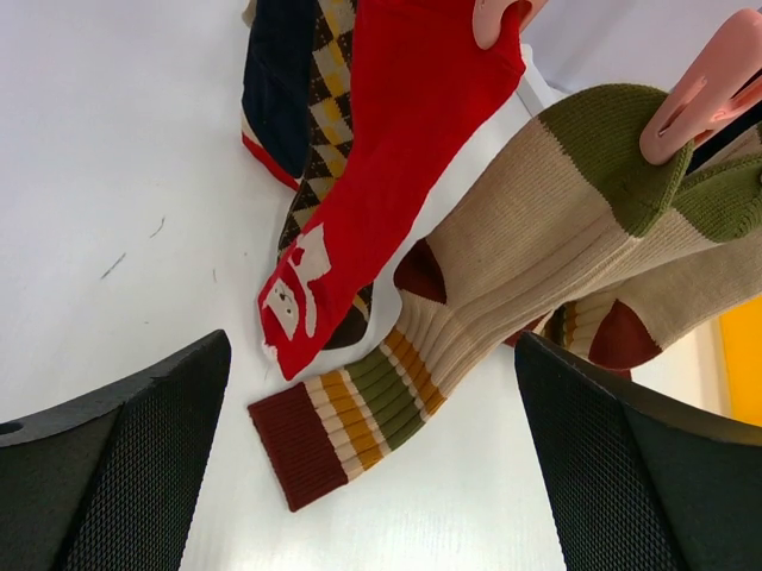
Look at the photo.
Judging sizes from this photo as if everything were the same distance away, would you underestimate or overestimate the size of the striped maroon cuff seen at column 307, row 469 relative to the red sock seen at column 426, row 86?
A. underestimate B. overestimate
A. underestimate
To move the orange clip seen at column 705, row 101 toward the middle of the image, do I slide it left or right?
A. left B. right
A. left
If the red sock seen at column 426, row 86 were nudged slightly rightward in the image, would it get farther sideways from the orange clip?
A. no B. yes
A. no
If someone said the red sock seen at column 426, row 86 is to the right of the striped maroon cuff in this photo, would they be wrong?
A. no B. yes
A. no
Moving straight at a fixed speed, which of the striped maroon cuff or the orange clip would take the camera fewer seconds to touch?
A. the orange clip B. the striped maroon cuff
A. the orange clip
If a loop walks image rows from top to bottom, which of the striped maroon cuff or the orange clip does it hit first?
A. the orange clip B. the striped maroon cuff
A. the orange clip
